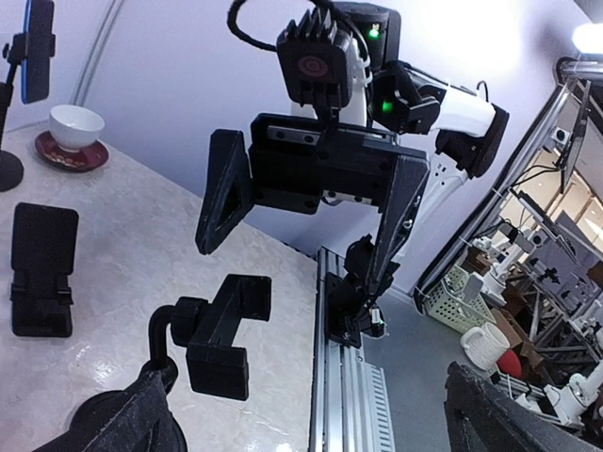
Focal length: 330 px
Check which of the spot at pixel <40, 137> and the spot at pixel <117, 269> is farther from the camera.
A: the spot at pixel <40, 137> B: the spot at pixel <117, 269>
A
How far away does the spot at pixel <464, 235> sit from the point where this was shot?
A: 155.1 cm B: 18.2 cm C: 37.2 cm D: 76.0 cm
D
Which has the larger distance to the camera, the spot at pixel <71, 224> or the spot at pixel <166, 109>?
A: the spot at pixel <166, 109> B: the spot at pixel <71, 224>
A
